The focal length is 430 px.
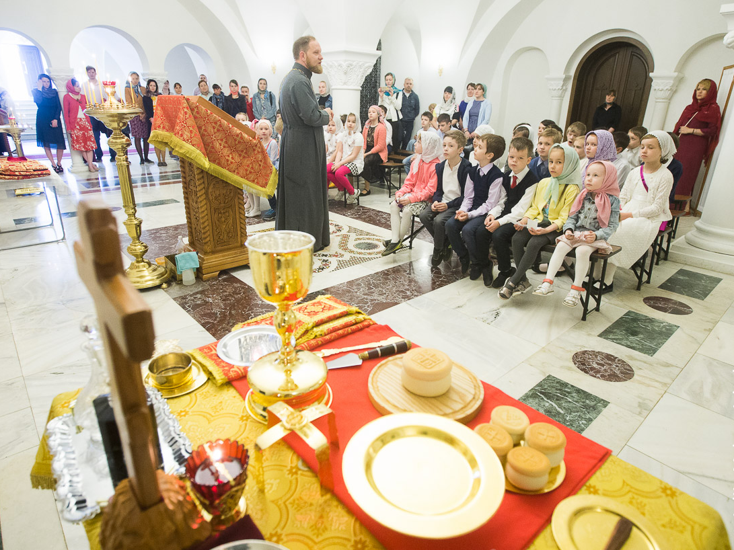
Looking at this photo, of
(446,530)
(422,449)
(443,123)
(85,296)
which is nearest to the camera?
(446,530)

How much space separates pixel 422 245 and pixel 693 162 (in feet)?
16.1

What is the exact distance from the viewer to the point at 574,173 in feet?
12.5

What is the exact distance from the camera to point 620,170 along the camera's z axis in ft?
15.9

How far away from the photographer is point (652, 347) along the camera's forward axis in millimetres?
3068

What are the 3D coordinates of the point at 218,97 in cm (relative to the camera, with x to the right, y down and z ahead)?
(-373, -448, 1087)

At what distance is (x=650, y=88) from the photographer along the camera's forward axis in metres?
8.56

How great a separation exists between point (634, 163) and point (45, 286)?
6560mm

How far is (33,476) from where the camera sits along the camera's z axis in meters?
1.00

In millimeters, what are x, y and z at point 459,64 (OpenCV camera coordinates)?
(2275, -5166, 10719)

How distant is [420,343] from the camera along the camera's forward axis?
299 centimetres

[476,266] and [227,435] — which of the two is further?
[476,266]

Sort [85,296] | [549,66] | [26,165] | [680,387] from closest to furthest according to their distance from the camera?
[680,387] < [85,296] < [26,165] < [549,66]

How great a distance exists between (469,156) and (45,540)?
8086 millimetres

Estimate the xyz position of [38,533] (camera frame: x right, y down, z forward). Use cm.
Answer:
(-122, 96, 160)

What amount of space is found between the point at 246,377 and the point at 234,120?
3.09m

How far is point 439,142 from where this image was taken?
15.3 feet

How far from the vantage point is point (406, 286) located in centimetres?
396

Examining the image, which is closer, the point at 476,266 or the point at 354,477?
the point at 354,477

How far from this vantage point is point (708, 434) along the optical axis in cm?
226

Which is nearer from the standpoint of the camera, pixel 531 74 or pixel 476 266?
pixel 476 266

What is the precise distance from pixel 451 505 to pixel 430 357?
390 mm

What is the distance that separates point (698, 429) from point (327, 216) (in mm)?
3584
